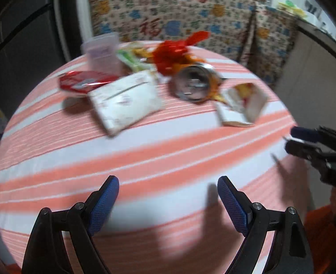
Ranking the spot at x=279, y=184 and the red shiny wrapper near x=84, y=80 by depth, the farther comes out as the red shiny wrapper near x=84, y=80.
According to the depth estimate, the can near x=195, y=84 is 17.3 centimeters from the camera.
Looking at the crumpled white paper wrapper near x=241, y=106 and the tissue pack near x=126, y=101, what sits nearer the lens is the tissue pack.
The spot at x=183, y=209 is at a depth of 11.0 centimeters.
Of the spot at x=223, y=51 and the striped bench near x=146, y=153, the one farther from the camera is the spot at x=223, y=51.
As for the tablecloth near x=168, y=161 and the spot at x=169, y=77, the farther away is the spot at x=169, y=77.
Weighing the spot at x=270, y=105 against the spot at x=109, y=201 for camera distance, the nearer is the spot at x=109, y=201.
